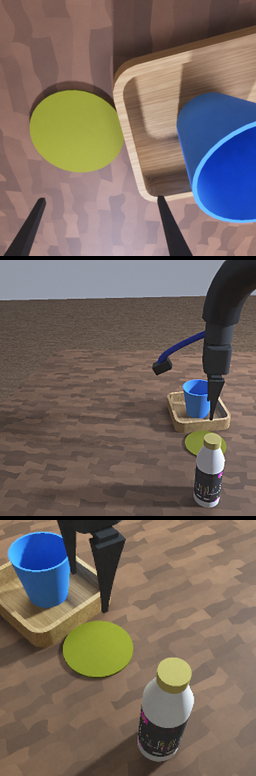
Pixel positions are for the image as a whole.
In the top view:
<question>The cup, relative to the gripper: left side or right side? Tell me briefly.</question>
<answer>To grasp the cup, the jaws have to slide right.</answer>
<question>depth of the cup
[meters] Tell me briefly.</question>
<answer>The camera sees the cup at a depth of 0.179 meters.</answer>
